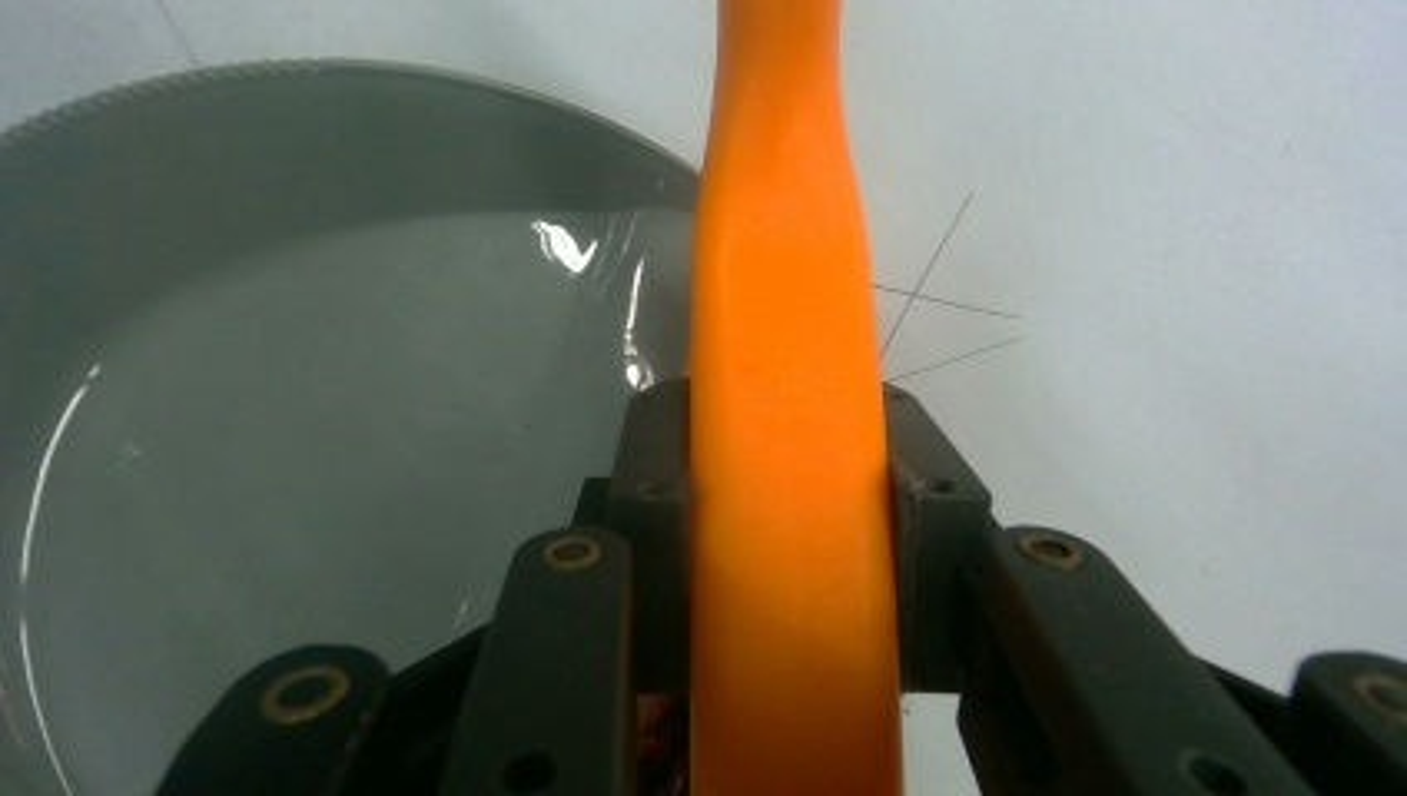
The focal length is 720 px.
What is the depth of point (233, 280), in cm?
16.3
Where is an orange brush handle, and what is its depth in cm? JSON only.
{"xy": [794, 688], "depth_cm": 7.4}
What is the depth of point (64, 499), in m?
0.15
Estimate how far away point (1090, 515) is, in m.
0.15
